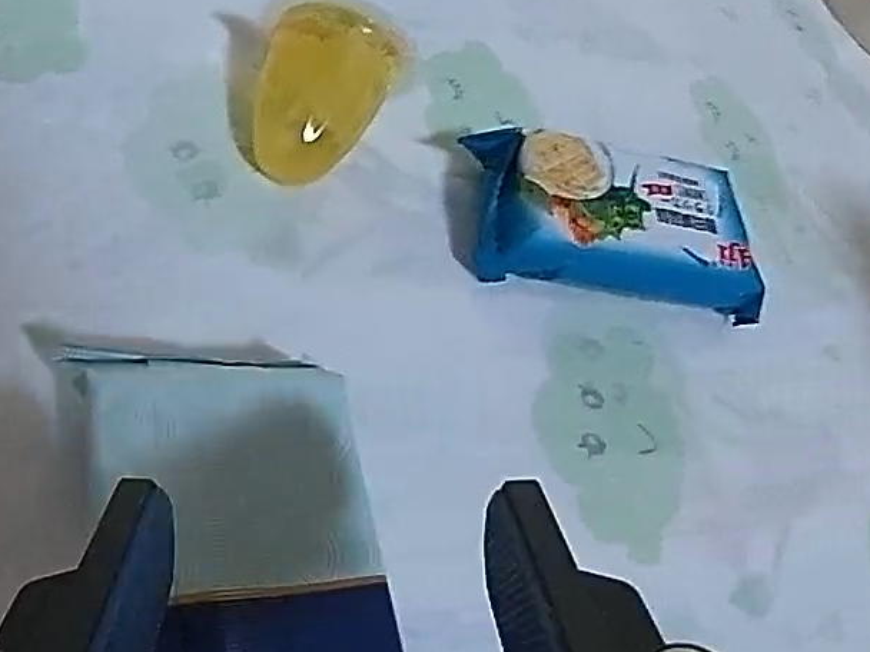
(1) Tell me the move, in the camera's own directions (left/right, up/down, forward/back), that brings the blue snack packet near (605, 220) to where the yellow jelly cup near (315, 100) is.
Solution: 0.079 m left, then 0.029 m up, then 0.013 m back
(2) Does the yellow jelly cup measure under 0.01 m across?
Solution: no
